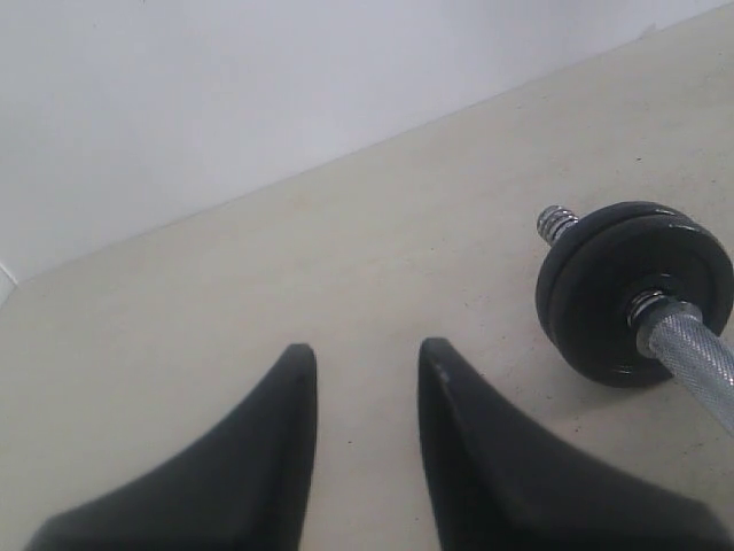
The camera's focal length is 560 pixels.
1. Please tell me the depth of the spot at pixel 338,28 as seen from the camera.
about 571 mm
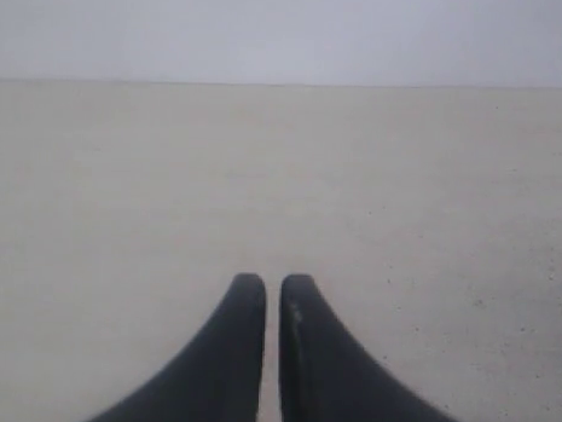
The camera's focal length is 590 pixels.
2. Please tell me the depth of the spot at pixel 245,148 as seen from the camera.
about 556 mm
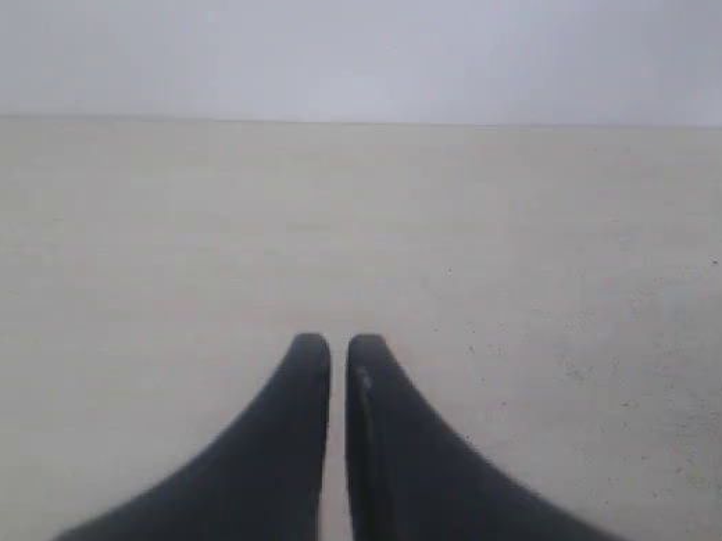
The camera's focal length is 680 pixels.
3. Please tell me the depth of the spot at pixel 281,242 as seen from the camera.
about 496 mm
